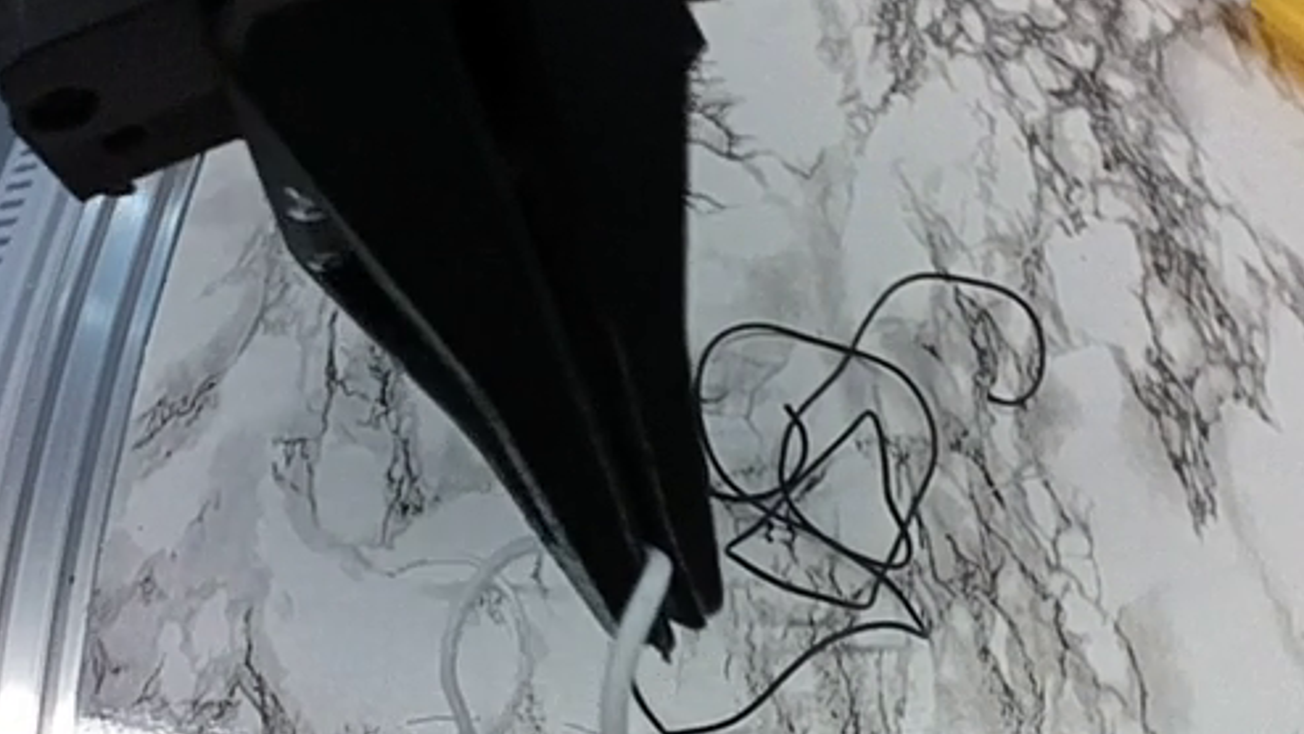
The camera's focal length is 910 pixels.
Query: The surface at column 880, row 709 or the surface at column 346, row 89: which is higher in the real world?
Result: Of the surface at column 880, row 709 and the surface at column 346, row 89, the surface at column 346, row 89 is higher.
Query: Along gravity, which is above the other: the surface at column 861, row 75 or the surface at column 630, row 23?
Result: The one that's higher is the surface at column 630, row 23.
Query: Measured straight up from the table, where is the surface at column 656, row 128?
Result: Relative to the table, the height of the surface at column 656, row 128 is 20.3 centimeters.
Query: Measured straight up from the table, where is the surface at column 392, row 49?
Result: Relative to the table, the height of the surface at column 392, row 49 is 21.7 centimeters.
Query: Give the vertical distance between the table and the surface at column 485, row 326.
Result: The surface at column 485, row 326 is 19.7 centimeters above the table.
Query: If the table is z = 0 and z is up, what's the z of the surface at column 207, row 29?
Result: The surface at column 207, row 29 is 22.1 centimeters above the table.
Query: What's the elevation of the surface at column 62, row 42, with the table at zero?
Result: The surface at column 62, row 42 is 22.7 centimeters above the table.
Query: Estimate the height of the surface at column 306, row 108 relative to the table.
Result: The surface at column 306, row 108 is 21.6 centimeters above the table.
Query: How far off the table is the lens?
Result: The camera is 27.2 centimeters above the table.
